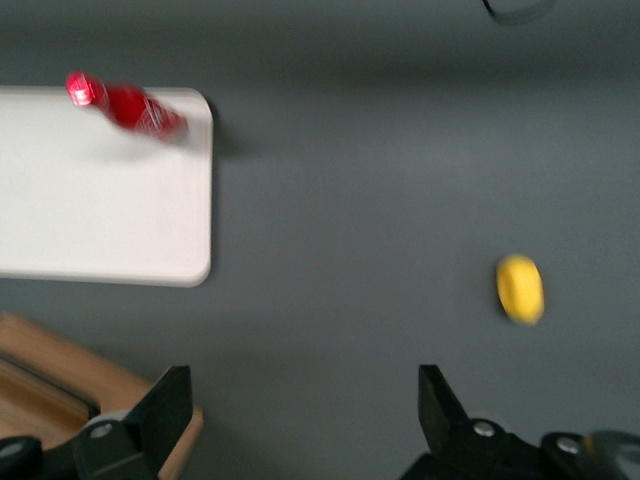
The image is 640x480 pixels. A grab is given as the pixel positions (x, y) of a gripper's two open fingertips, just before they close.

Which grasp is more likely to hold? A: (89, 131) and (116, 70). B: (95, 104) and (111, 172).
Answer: A

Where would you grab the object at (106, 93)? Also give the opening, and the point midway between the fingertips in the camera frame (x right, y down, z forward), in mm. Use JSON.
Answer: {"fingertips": [[99, 127], [119, 81]], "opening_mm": 52, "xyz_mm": [-222, -141, 394]}

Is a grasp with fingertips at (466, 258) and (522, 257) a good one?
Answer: No

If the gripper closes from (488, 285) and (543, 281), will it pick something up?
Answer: Yes

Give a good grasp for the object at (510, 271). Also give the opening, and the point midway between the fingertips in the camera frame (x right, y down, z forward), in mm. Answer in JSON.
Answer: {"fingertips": [[495, 309], [538, 265]], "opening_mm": 83, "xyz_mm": [263, 64, 525]}

